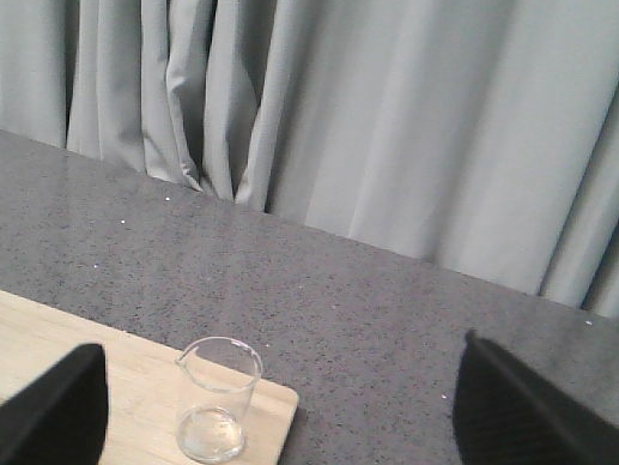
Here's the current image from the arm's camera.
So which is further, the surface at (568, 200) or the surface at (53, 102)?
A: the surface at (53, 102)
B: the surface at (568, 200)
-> A: the surface at (53, 102)
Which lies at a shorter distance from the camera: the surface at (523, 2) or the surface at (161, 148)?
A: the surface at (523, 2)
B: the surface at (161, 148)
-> A: the surface at (523, 2)
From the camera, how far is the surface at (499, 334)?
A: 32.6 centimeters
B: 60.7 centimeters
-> B: 60.7 centimeters
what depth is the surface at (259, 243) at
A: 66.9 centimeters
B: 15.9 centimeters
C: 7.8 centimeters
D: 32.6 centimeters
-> A: 66.9 centimeters
